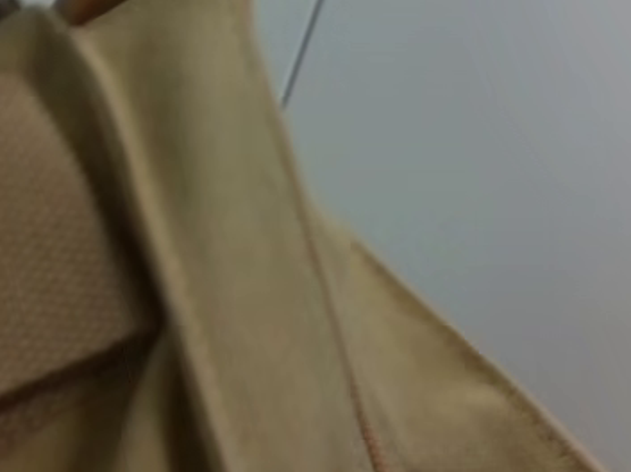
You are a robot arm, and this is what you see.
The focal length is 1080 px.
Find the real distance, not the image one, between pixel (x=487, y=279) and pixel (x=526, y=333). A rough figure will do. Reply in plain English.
The distance is about 3 cm.

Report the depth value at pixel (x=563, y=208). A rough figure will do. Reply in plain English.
Maybe 45 cm.

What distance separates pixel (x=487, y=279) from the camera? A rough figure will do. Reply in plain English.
It's about 46 cm away.

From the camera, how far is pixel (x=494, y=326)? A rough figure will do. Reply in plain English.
45 cm.

